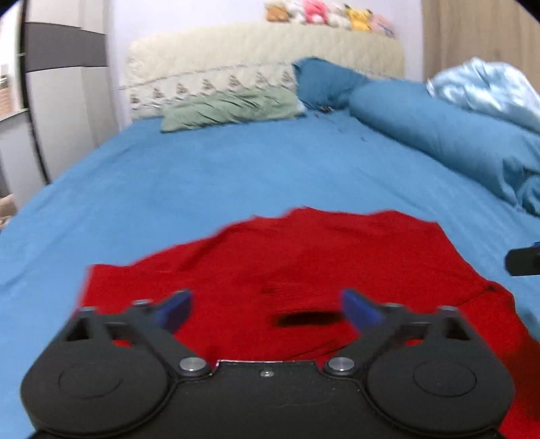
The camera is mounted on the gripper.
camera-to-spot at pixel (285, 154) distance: 605 mm
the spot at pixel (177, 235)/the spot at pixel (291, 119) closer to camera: the spot at pixel (177, 235)
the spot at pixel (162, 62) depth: 1102 mm
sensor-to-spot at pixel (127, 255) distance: 300 mm
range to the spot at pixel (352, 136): 758 mm
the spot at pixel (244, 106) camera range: 982 mm
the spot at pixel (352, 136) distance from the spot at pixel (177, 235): 674 mm
